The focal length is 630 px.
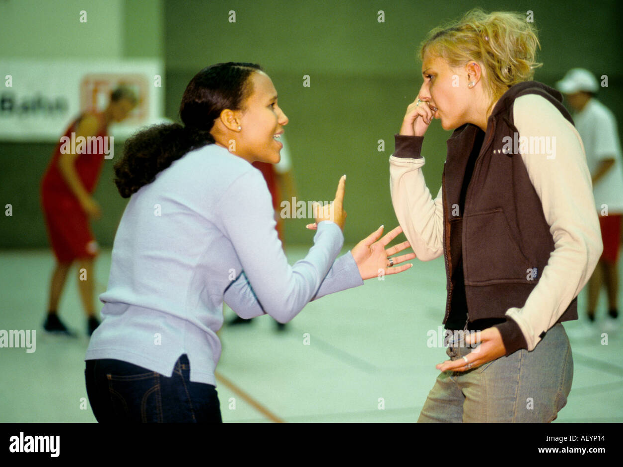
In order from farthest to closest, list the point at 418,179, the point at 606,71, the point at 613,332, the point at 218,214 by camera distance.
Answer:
the point at 606,71
the point at 613,332
the point at 418,179
the point at 218,214

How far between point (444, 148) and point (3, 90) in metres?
7.31

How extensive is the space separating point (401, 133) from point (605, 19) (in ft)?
36.6

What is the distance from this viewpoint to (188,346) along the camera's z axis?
1376 millimetres

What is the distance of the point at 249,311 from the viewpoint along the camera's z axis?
1720 mm

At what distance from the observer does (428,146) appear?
11131mm

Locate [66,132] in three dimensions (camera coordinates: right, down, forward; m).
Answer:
(-1.82, -0.75, 4.64)

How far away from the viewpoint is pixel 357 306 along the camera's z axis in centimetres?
610

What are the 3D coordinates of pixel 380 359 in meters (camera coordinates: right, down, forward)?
(0.46, 0.85, 4.23)

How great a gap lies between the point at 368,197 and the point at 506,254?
9416mm

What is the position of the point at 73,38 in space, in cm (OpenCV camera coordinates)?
(-371, -304, 975)

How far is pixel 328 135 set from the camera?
1085 cm

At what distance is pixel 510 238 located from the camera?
1.49 meters

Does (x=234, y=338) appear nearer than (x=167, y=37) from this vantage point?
Yes

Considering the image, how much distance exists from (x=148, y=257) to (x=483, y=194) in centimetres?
80

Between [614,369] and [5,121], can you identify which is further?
[5,121]

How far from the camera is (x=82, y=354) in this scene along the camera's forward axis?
4.26 m

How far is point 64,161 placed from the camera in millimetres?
4586

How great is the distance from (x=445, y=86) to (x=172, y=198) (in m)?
0.76

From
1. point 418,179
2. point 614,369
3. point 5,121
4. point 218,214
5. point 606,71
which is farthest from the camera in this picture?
point 606,71

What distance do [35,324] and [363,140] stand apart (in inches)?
272

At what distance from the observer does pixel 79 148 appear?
4.65m
